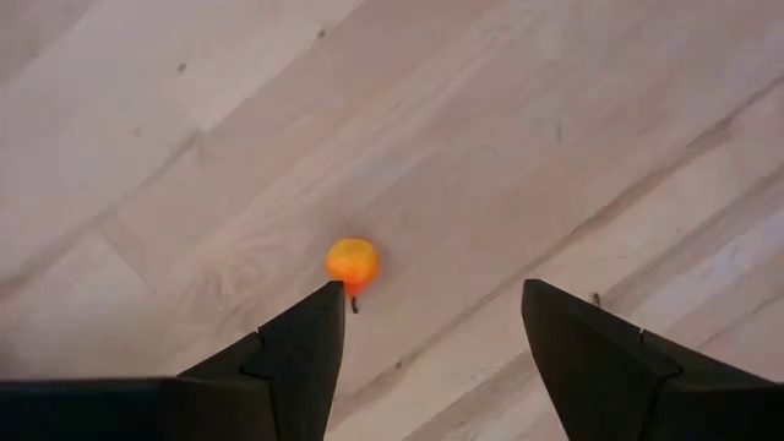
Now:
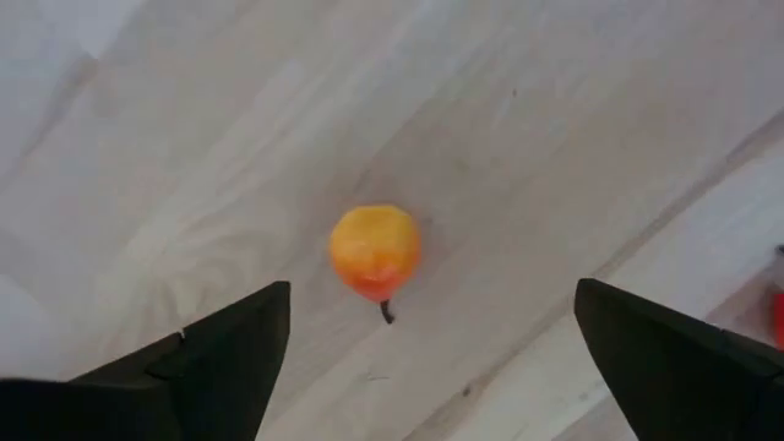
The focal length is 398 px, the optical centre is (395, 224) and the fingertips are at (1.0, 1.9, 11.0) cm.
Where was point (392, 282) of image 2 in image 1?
[360, 286]
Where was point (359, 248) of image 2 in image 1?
[343, 262]
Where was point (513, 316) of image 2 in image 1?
[435, 316]
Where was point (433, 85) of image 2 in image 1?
[404, 168]
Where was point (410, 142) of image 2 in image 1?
[382, 204]
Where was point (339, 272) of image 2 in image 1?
[330, 275]
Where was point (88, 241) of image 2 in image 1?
[173, 240]
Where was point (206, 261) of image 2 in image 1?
[245, 260]
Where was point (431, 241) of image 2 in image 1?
[388, 264]
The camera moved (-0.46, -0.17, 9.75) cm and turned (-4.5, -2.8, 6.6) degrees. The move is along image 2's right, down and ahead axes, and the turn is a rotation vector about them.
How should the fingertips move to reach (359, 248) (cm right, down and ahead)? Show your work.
Same point in image 1: (343, 262)
Lens distortion: small
Corrected for the turn = (343, 262) rotated by (4.5, 2.8, -6.6) degrees = (366, 235)
Parallax in y = 235 - 248 = -13 px
Pixels from centre = 235 - 224 = 11 px
Depth = (focal length × move down - pixels from centre × move ahead) / parallax = (398 × (-0.17) - 11 × 9.75) / (-13) = (-67.66 - 107.25) / (-13) = -174.91 / (-13) = 13.5 cm
Right of the camera = (x - centre x) × depth / focal length = (359 - 395) × 13.5 / 398 = -1.2 cm
Down from the camera = (y - centre y) × depth / focal length = (248 - 224) × 13.5 / 398 = 0.8 cm
Offset = (right, down, depth) - fingertips = (-1.2, 0.8, 13.5) - (1.0, 1.9, 11.0) = (-2.2, -1.1, 2.5) cm
Between the fingers? no
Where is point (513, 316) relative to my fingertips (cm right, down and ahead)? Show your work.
Same point in image 1: (435, 316)
Lens distortion: small
Corrected for the turn = (435, 316) rotated by (4.5, 2.8, -6.6) degrees = (462, 278)
Parallax in x = 462 - 513 = -51 px
Pixels from centre = 462 - 395 = 67 px
Depth = (focal length × move right - pixels from centre × move ahead) / parallax = (398 × (-0.46) - 67 × 9.75) / (-51) = (-183.08 - 653.25) / (-51) = -836.33 / (-51) = 16.4 cm
Right of the camera = (x - centre x) × depth / focal length = (513 - 395) × 16.4 / 398 = 4.9 cm
Down from the camera = (y - centre y) × depth / focal length = (316 - 224) × 16.4 / 398 = 3.8 cm
Offset = (right, down, depth) - fingertips = (4.9, 3.8, 16.4) - (1.0, 1.9, 11.0) = (3.9, 1.9, 5.4) cm
Between the fingers? no
